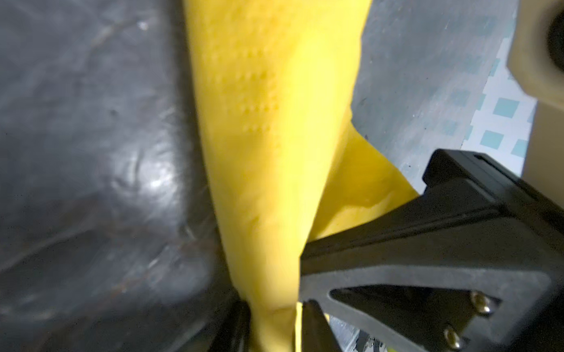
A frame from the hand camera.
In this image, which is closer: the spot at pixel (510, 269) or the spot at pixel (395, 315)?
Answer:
I'd say the spot at pixel (510, 269).
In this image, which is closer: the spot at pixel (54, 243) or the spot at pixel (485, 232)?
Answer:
I'd say the spot at pixel (54, 243).
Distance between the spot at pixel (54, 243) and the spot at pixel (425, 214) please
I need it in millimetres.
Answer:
Around 109 mm.
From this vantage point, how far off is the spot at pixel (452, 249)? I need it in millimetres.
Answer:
Looks like 91 mm.
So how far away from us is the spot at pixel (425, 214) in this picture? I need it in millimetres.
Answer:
The depth is 104 mm.
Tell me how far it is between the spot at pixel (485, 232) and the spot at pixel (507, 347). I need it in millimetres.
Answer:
Around 39 mm.
